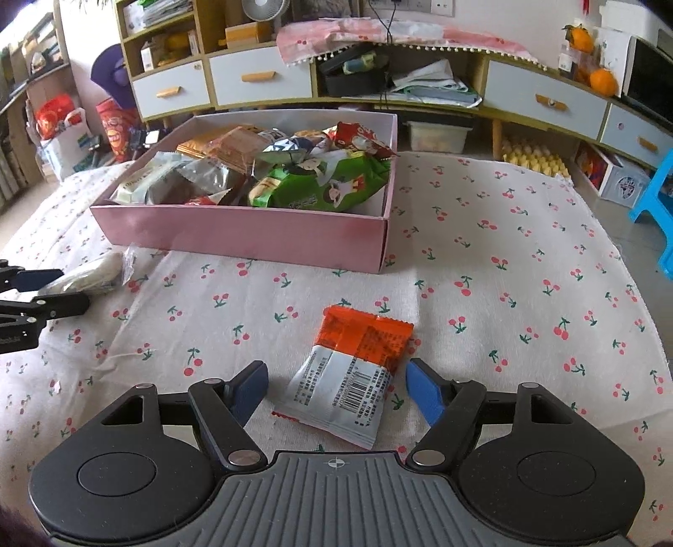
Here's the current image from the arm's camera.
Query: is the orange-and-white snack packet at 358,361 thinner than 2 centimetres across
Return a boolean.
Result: False
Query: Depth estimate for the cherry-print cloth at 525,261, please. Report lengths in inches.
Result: Its depth is about 8 inches.
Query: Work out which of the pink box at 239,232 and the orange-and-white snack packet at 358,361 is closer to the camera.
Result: The orange-and-white snack packet is nearer.
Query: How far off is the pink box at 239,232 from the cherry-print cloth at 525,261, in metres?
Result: Around 0.21 metres, point to point.
